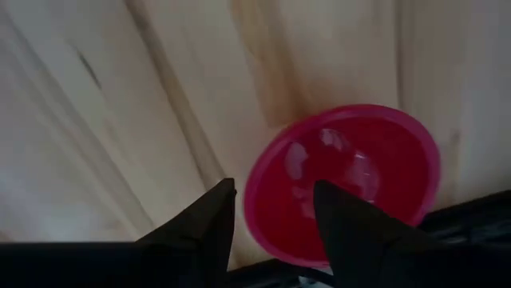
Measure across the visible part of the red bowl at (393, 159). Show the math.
Physical size ≈ 11.3 cm
Opposite edges: (247, 223), (432, 139)
Apparent size = √((432 - 247)² + (223 - 139)²) = 203 px
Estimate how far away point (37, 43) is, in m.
0.153
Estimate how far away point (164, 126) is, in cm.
18.1
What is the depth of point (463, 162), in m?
0.208
